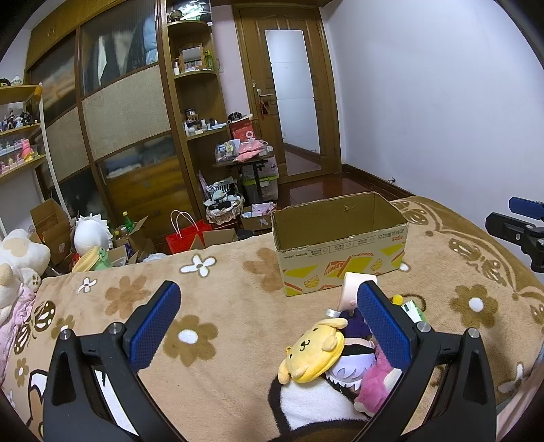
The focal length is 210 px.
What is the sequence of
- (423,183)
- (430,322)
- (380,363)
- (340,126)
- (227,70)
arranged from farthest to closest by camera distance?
(340,126), (227,70), (423,183), (430,322), (380,363)

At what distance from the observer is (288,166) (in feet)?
7.055

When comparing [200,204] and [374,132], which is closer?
[200,204]

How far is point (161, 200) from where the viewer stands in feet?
4.495

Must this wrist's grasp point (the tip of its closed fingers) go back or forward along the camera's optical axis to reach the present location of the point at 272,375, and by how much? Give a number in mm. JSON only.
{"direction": "forward", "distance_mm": 107}

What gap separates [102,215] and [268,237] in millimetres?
1560

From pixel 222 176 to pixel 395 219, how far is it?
4.629 feet

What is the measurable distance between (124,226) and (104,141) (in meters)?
0.614

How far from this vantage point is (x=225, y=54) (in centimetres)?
142.1

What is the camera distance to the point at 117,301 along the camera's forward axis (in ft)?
1.286

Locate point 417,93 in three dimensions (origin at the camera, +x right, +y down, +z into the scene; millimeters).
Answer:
(1013, -882, 960)

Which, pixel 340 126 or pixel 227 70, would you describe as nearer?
pixel 227 70

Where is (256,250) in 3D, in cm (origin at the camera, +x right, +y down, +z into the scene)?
(-3.2, 6.9, 50.3)

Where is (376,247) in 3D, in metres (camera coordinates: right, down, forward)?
(0.183, 0.043, 0.324)

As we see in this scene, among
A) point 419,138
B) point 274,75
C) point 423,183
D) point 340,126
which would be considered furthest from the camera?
point 340,126

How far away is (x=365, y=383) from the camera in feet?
0.561

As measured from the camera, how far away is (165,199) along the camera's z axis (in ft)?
4.504

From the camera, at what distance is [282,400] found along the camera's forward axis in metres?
0.200

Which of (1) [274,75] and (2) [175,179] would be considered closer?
(2) [175,179]

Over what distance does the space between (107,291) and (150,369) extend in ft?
1.002

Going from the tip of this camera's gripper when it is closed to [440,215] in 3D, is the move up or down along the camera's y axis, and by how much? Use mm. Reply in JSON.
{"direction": "up", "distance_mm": 57}

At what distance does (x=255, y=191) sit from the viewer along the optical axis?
1.601m

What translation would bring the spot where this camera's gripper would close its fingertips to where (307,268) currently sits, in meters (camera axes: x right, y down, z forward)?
(0.062, 0.040, 0.203)

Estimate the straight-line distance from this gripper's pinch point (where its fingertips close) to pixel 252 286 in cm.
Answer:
29.4

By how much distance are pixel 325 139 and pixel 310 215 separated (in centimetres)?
188.9

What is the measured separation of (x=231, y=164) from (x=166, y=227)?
70.1cm

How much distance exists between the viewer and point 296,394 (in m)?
0.204
